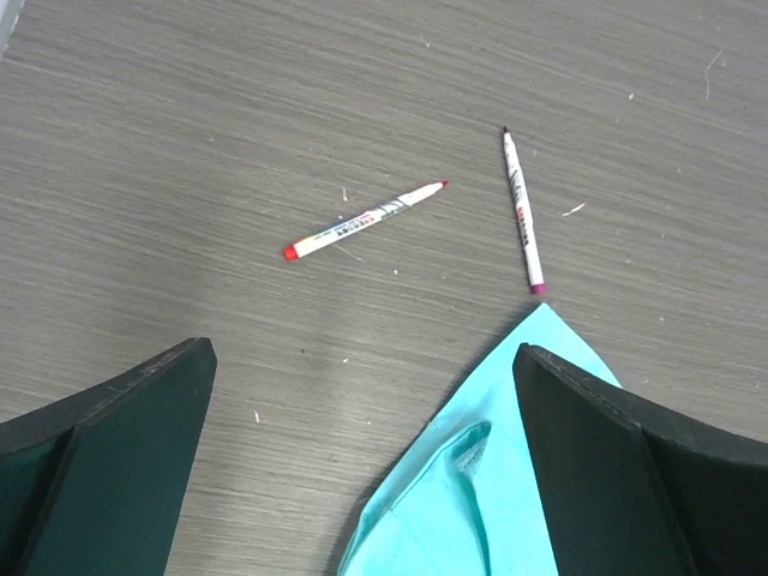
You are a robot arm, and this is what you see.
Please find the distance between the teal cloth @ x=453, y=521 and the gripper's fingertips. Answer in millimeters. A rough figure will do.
roughly 222 millimetres

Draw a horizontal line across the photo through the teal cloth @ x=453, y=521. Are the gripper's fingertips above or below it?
above

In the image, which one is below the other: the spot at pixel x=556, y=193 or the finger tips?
the finger tips

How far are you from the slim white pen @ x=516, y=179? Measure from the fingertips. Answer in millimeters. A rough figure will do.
roughly 295 millimetres

